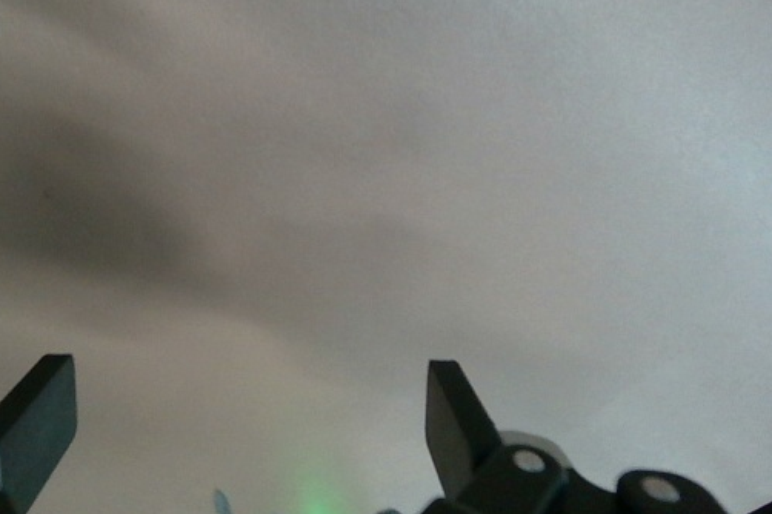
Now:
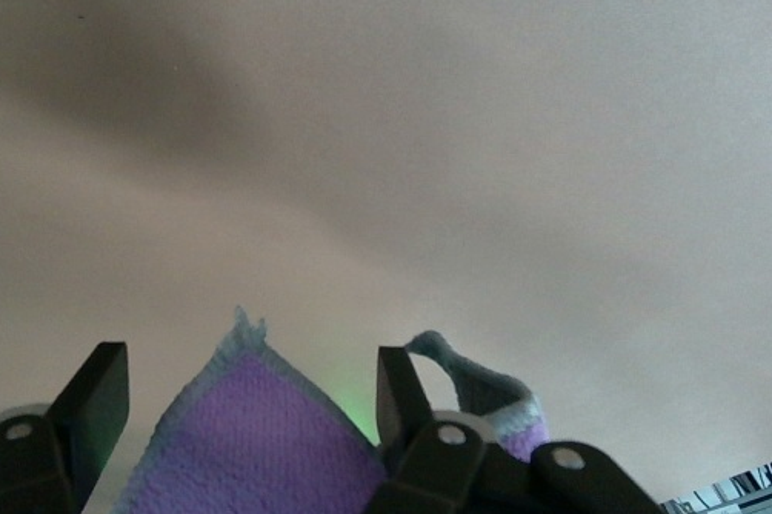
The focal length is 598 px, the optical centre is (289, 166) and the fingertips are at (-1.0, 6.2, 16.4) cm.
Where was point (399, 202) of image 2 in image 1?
[358, 328]
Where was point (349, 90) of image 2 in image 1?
[307, 240]
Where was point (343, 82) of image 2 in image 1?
[301, 234]
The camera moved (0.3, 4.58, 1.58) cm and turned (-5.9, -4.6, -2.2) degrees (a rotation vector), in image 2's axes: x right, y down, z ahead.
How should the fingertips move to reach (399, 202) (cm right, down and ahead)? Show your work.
Same point in image 1: (358, 328)
Lens distortion: small
Corrected for the turn = (358, 328) rotated by (5.9, 4.6, 2.2) degrees = (400, 268)
Parallax in y = 268 - 202 = 66 px
Pixels from centre = 268 - 166 = 102 px
Depth = (focal length × move down - pixels from centre × move ahead) / parallax = (598 × 4.58 - 102 × 1.58) / 66 = (2738.84 - 161.16) / 66 = 2577.68 / 66 = 39.1 cm
Right of the camera = (x - centre x) × depth / focal length = (399 - 289) × 39.1 / 598 = 7.2 cm
Down from the camera = (y - centre y) × depth / focal length = (202 - 166) × 39.1 / 598 = 2.4 cm
From the fingertips = (right, down, depth) - fingertips = (7.2, 2.4, 39.1) - (-1.0, 6.2, 16.4) = (8.2, -3.8, 22.7) cm
Between the fingers? no
